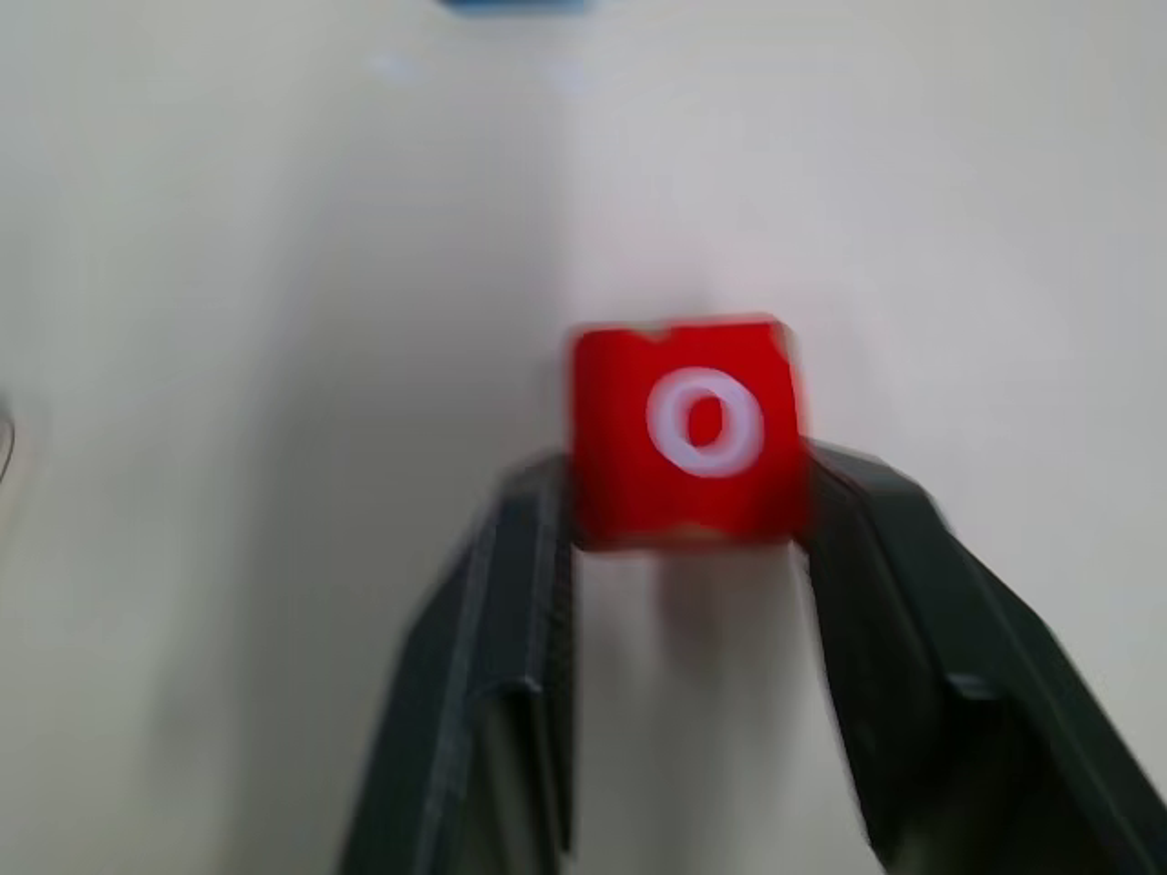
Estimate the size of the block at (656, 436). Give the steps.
Real span ≈ 3.0 cm
Opposite edges: (572, 442), (798, 428)
Span in the image = √((798 − 572)² + (442 − 428)²) = 226 px
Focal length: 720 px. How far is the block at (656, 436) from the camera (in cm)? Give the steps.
Depth = focal length × real span ÷ span in the image = 720 × 3.0 ÷ 226 = 9.6 cm
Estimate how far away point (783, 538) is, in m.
0.093
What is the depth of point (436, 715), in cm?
5.9
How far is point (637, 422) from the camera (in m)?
0.095
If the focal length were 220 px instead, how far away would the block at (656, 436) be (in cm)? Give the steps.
Depth = focal length × real span ÷ span in the image = 220 × 3.0 ÷ 226 = 2.9 cm
